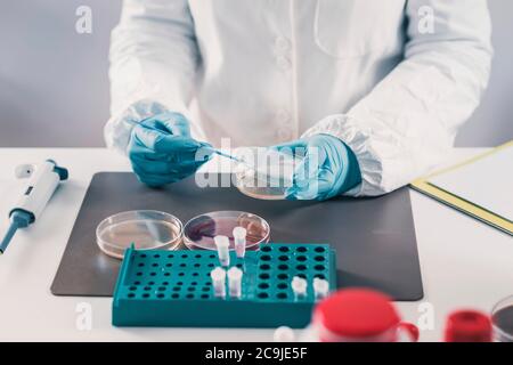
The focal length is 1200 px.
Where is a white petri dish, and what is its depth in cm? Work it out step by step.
Pixel: (138, 232)
Opposite edges: (96, 236), (182, 228)
Span in pixels = sqrt((182 - 96)**2 + (236 - 228)**2) = 86 px
Real span ~ 9.3 cm
Depth = focal length * real span / span in pixels = 1200 * 9.3 / 86 = 129.8 cm
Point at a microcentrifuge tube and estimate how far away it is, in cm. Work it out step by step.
Pixel: (224, 250)
Opposite edges: (220, 236), (226, 266)
Span in pixels = sqrt((226 - 220)**2 + (266 - 236)**2) = 31 px
Real span ~ 3.0 cm
Depth = focal length * real span / span in pixels = 1200 * 3.0 / 31 = 116.1 cm
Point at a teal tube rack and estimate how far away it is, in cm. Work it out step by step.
Pixel: (194, 291)
Opposite edges: (114, 295), (335, 280)
Span in pixels = sqrt((335 - 114)**2 + (295 - 280)**2) = 222 px
Real span ~ 21.3 cm
Depth = focal length * real span / span in pixels = 1200 * 21.3 / 222 = 115.1 cm
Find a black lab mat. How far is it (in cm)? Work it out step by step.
Pixel: (332, 224)
Opposite edges: (75, 224), (414, 237)
Span in pixels = sqrt((414 - 75)**2 + (237 - 224)**2) = 339 px
Real span ~ 36.5 cm
Depth = focal length * real span / span in pixels = 1200 * 36.5 / 339 = 129.2 cm
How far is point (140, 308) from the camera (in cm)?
114.6
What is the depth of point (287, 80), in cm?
156.6
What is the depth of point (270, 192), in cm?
136.5
